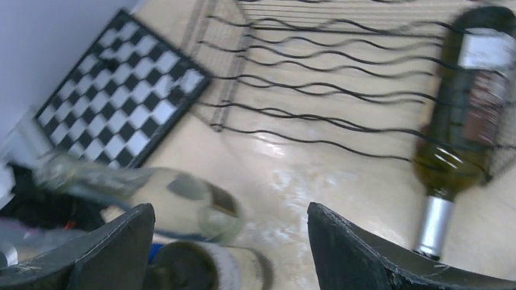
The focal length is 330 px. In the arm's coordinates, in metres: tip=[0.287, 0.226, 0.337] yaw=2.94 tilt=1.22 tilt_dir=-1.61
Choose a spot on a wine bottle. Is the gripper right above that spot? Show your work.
Wine bottle: at (206, 277)
Spot straight below the gripper: (326, 271)
Offset right in the picture ≈ -0.079 m
Offset up in the picture ≈ -0.014 m
Picture right, in the arm's axes = (cos(yaw), sin(yaw)) = (cos(2.94), sin(2.94)) = (-0.980, 0.200)
Picture up, in the arm's axes = (-sin(yaw), cos(yaw)) = (-0.200, -0.980)
Move = offset right * picture right + offset up * picture up = -0.079 * (-0.980, 0.200) + (-0.014) * (-0.200, -0.980) = (0.080, -0.002) m
Goal = tip + move = (0.287, 0.226) + (0.080, -0.002) = (0.367, 0.224) m
Distance to move = sqrt(0.080^2 + (-0.002)^2) = 0.080 m
Lined up (within 0.02 m)? 0.080 >= 0.02, so no
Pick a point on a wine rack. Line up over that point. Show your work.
Wine rack: at (324, 46)
Spot straight below the gripper: (326, 271)
Offset right in the picture ≈ 0.034 m
Offset up in the picture ≈ 0.333 m
Picture right, in the arm's axes = (cos(yaw), sin(yaw)) = (cos(2.94), sin(2.94)) = (-0.980, 0.200)
Picture up, in the arm's axes = (-sin(yaw), cos(yaw)) = (-0.200, -0.980)
Move = offset right * picture right + offset up * picture up = 0.034 * (-0.980, 0.200) + 0.333 * (-0.200, -0.980) = (-0.100, -0.320) m
Goal = tip + move = (0.287, 0.226) + (-0.100, -0.320) = (0.187, -0.094) m
Distance to move = sqrt((-0.100)^2 + (-0.320)^2) = 0.335 m
Lined up already (within 0.02 m)? 0.335 >= 0.02, so no
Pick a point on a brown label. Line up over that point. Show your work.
Brown label: at (486, 91)
Spot straight below the gripper: (326, 271)
Offset right in the picture ≈ 0.191 m
Offset up in the picture ≈ 0.167 m
Picture right, in the arm's axes = (cos(yaw), sin(yaw)) = (cos(2.94), sin(2.94)) = (-0.980, 0.200)
Picture up, in the arm's axes = (-sin(yaw), cos(yaw)) = (-0.200, -0.980)
Move = offset right * picture right + offset up * picture up = 0.191 * (-0.980, 0.200) + 0.167 * (-0.200, -0.980) = (-0.221, -0.125) m
Goal = tip + move = (0.287, 0.226) + (-0.221, -0.125) = (0.066, 0.101) m
Distance to move = sqrt((-0.221)^2 + (-0.125)^2) = 0.254 m
Lined up already (within 0.02 m)? 0.254 >= 0.02, so no
